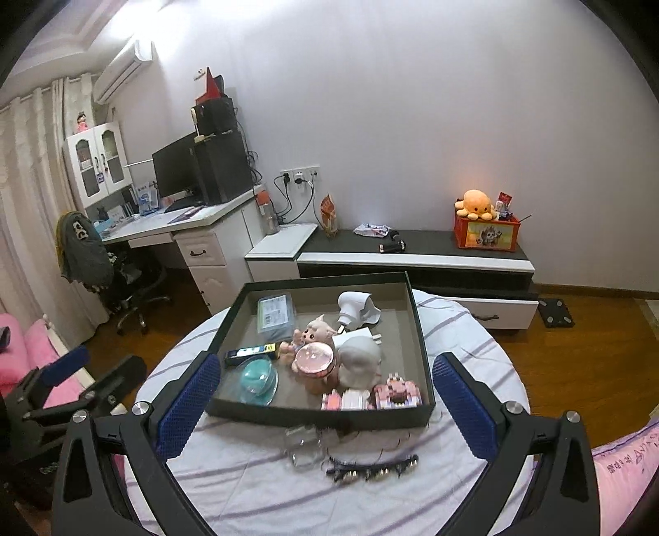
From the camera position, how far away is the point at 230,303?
1346 millimetres

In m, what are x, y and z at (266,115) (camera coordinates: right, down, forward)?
(-0.329, -0.942, 1.186)

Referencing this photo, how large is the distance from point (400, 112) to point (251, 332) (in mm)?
1206

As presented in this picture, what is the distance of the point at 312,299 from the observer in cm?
42.8

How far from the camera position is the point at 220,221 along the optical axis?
112.4 cm

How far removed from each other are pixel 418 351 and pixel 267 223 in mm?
1321

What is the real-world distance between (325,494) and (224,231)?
3.856 ft

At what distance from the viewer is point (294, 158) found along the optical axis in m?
1.307

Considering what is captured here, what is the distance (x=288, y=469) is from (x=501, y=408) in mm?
239

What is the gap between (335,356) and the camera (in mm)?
289

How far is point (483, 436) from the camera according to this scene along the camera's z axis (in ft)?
0.194

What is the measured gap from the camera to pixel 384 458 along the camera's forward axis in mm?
212

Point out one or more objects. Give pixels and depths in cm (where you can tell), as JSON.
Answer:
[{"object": "teal dome", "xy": [258, 379], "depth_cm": 29.1}, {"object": "white plug", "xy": [356, 307], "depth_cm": 35.3}, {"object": "clear case", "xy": [276, 313]}, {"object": "orange toy box", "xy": [486, 233], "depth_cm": 101.7}, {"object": "dark hair clip", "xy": [373, 468], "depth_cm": 19.9}, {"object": "low TV bench", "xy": [416, 258], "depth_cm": 108.8}]

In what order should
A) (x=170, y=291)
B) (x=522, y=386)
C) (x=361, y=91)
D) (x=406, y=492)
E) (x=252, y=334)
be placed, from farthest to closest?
(x=170, y=291)
(x=361, y=91)
(x=252, y=334)
(x=522, y=386)
(x=406, y=492)

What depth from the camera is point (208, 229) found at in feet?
3.537

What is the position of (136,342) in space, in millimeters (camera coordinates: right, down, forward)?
(-1403, 447, 1469)

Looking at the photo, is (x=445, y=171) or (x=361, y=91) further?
(x=445, y=171)

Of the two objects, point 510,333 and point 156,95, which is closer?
point 510,333
